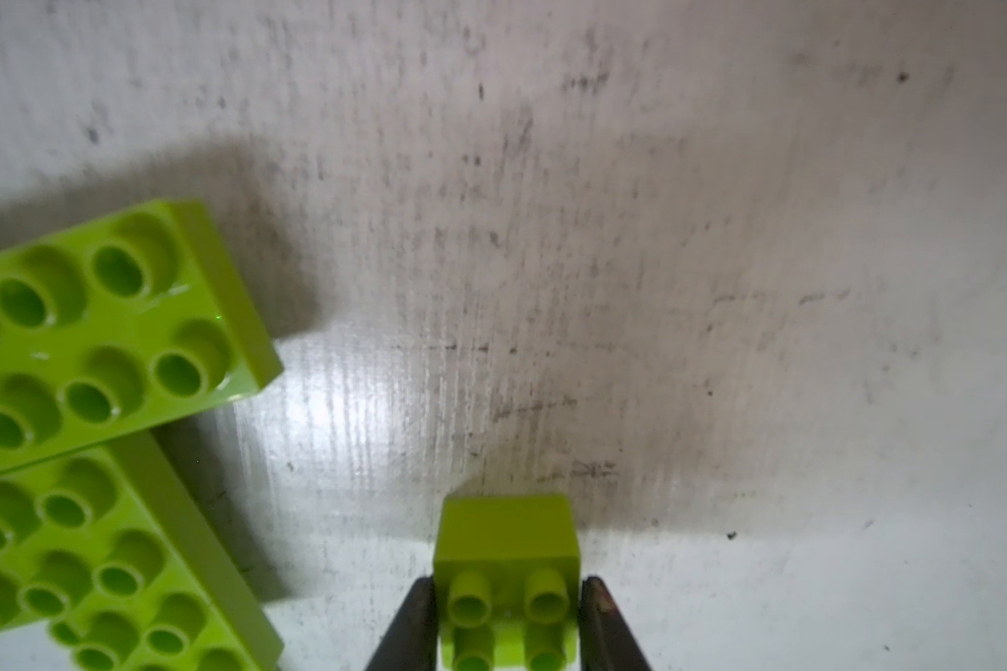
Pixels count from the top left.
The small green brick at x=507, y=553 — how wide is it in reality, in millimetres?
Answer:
30 mm
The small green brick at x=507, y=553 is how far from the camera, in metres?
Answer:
0.09 m
